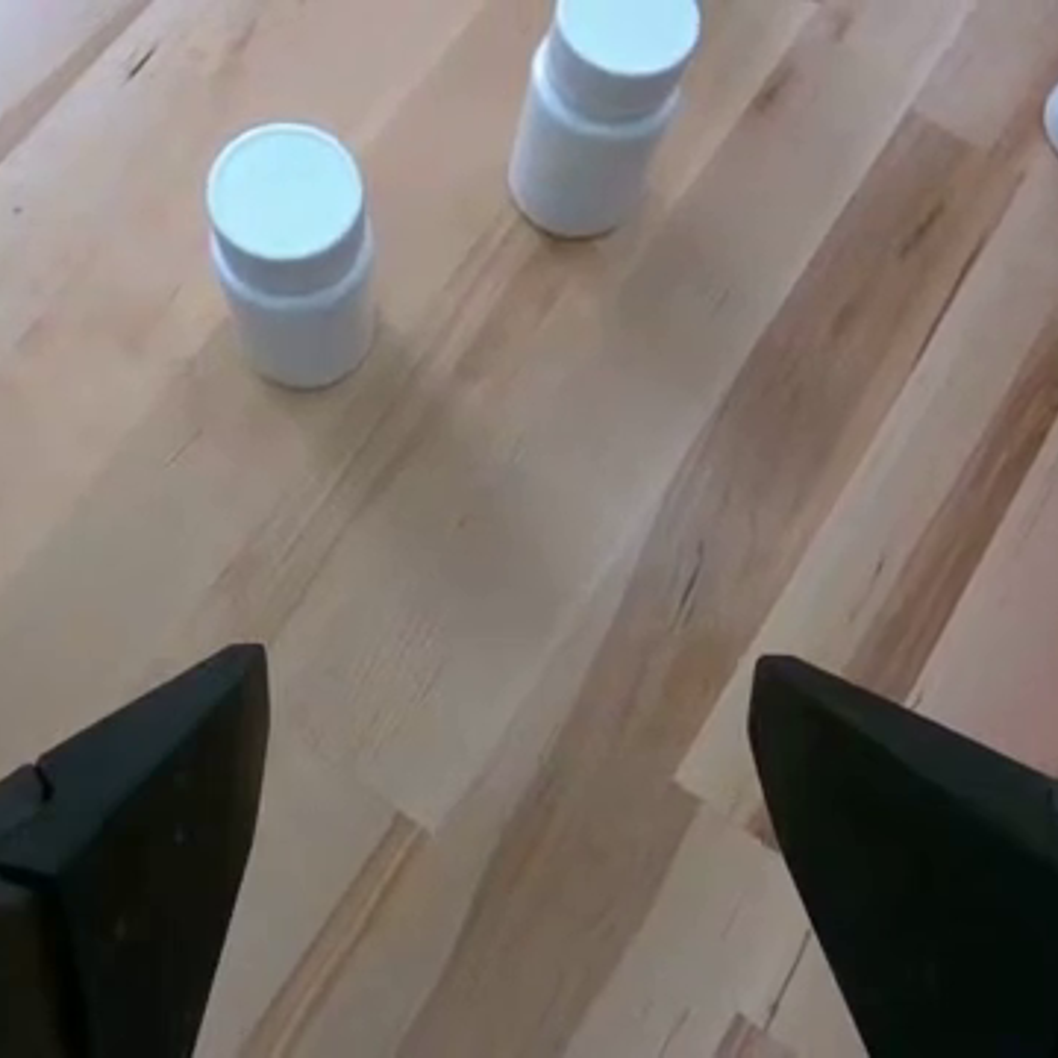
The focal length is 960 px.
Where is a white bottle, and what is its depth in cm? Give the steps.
Pixel: (565, 180)
Endpoints: (529, 90), (662, 129)
Apparent size = √((662 − 529)² + (129 − 90)²) = 139 px
True size ≈ 3.6 cm
Depth = focal length × true size / apparent size = 960 × 3.6 / 139 = 24.9 cm
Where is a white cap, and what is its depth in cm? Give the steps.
Pixel: (286, 195)
Endpoints: (286, 124), (286, 292)
Apparent size = 292 − 124 = 168 px
True size ≈ 3.8 cm
Depth = focal length × true size / apparent size = 960 × 3.8 / 168 = 21.7 cm
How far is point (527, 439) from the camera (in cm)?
27.6
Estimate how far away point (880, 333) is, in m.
0.291
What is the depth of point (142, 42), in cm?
30.2
